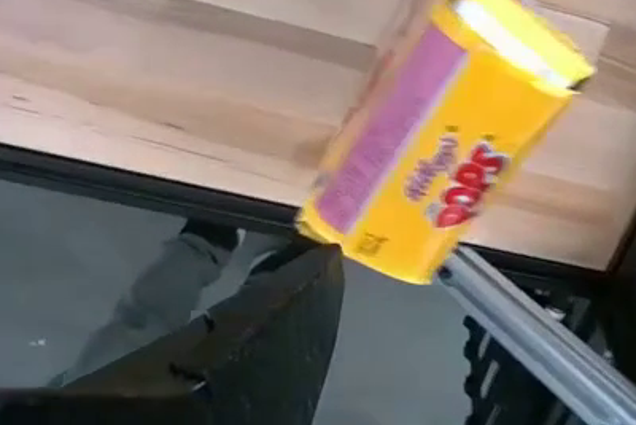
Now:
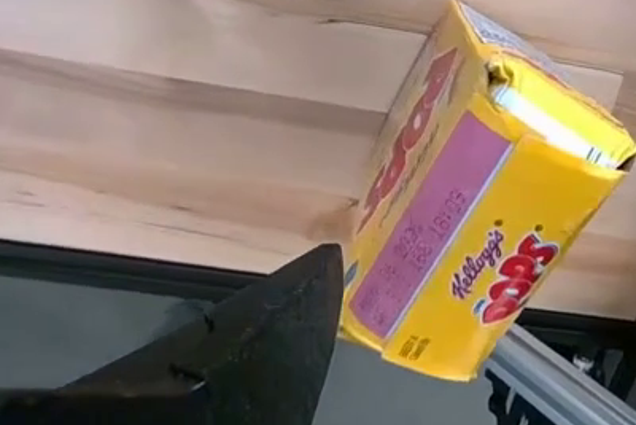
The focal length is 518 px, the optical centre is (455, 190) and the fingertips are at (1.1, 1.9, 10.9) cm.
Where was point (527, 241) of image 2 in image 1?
[478, 149]
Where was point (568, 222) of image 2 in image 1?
[519, 135]
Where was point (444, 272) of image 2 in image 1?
[400, 174]
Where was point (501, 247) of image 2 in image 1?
[454, 153]
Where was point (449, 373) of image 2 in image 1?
[405, 274]
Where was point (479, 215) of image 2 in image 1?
[434, 120]
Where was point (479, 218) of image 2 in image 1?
[434, 124]
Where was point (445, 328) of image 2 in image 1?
[401, 229]
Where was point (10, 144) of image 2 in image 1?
[4, 47]
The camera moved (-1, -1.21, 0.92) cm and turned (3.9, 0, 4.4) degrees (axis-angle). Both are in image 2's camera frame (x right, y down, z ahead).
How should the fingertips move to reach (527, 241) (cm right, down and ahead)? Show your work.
Same point in image 1: (478, 149)
Lens distortion: small
Corrected for the turn = (478, 149) rotated by (-3.9, 0, -4.4) degrees = (476, 183)
Parallax in y = 183 - 241 = -58 px
Pixels from centre = 183 - 190 = -7 px
Depth = (focal length * move down - pixels from centre * move ahead) / parallax = (518 * (-1.21) - (-7) * 0.92) / (-58) = (-626.78 - (-6.44)) / (-58) = -620.34 / (-58) = 10.7 cm
Right of the camera = (x - centre x) * depth / focal length = (527 - 455) * 10.7 / 518 = 1.5 cm
Down from the camera = (y - centre y) * depth / focal length = (241 - 190) * 10.7 / 518 = 1.1 cm
From the fingertips = (right, down, depth) - fingertips = (1.5, 1.1, 10.7) - (1.1, 1.9, 10.9) = (0.4, -0.8, -0.2) cm
Between the fingers? yes
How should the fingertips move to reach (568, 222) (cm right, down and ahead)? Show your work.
Same point in image 1: (519, 135)
Lens distortion: small
Corrected for the turn = (519, 135) rotated by (-3.9, 0, -4.4) degrees = (516, 166)
Parallax in y = 166 - 222 = -56 px
Pixels from centre = 166 - 190 = -24 px
Depth = (focal length * move down - pixels from centre * move ahead) / parallax = (518 * (-1.21) - (-24) * 0.92) / (-56) = (-626.78 - (-22.08)) / (-56) = -604.7 / (-56) = 10.8 cm
Right of the camera = (x - centre x) * depth / focal length = (568 - 455) * 10.8 / 518 = 2.4 cm
Down from the camera = (y - centre y) * depth / focal length = (222 - 190) * 10.8 / 518 = 0.7 cm
From the fingertips = (right, down, depth) - fingertips = (2.4, 0.7, 10.8) - (1.1, 1.9, 10.9) = (1.3, -1.2, -0.1) cm
Between the fingers? maybe
